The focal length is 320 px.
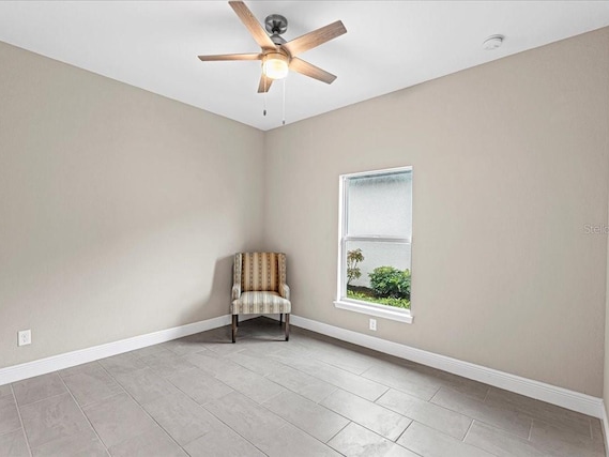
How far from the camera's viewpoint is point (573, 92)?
7.72 ft

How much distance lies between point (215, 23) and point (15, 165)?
1.97 meters

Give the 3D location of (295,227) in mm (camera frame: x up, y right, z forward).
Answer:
(14, -117, 4233)

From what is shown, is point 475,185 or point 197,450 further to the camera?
point 475,185

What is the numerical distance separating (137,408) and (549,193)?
11.1ft

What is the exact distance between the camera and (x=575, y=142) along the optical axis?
2345 mm

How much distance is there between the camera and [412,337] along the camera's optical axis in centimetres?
317

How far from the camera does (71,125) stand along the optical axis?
9.22ft

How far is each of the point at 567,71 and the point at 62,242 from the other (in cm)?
427

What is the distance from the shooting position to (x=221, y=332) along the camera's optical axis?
3.84 metres

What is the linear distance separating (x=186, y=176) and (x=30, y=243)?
161 cm

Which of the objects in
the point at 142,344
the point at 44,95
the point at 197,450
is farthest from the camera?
the point at 142,344

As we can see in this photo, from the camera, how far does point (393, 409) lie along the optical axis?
232 centimetres

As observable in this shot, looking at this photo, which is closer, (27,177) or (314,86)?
(27,177)

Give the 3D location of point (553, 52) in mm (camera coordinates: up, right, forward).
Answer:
(1304, 1851, 2429)

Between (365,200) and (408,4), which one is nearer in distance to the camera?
(408,4)

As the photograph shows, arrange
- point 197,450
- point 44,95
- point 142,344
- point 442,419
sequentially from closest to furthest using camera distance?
1. point 197,450
2. point 442,419
3. point 44,95
4. point 142,344

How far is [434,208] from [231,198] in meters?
2.48

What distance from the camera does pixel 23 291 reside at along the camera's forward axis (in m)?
2.57

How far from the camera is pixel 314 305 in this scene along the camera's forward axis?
4009mm

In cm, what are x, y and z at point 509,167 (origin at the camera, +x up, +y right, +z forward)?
(49, 165, 261)

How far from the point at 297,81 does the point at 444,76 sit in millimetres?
1364

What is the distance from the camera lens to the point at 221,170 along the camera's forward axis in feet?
13.3
